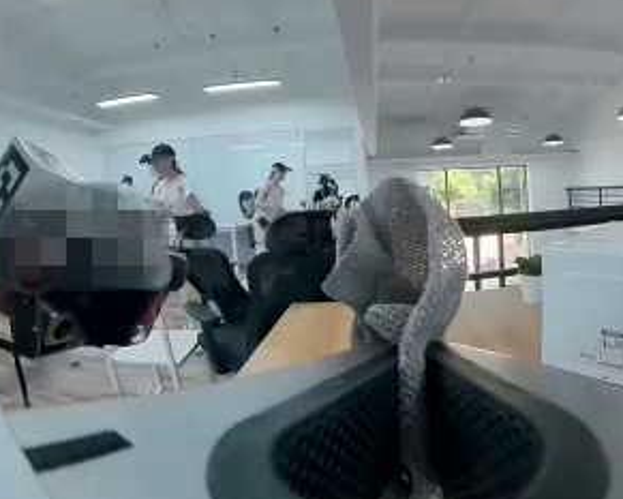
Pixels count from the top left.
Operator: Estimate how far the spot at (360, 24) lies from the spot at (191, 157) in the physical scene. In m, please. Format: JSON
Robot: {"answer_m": 5.33}
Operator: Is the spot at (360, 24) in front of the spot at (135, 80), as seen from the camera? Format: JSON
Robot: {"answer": true}
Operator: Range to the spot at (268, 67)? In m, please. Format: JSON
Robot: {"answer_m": 5.43}
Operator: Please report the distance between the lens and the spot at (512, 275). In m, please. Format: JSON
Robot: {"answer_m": 1.20}
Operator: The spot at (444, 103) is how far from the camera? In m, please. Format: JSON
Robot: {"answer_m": 5.69}
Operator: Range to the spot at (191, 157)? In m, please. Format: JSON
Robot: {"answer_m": 6.28}
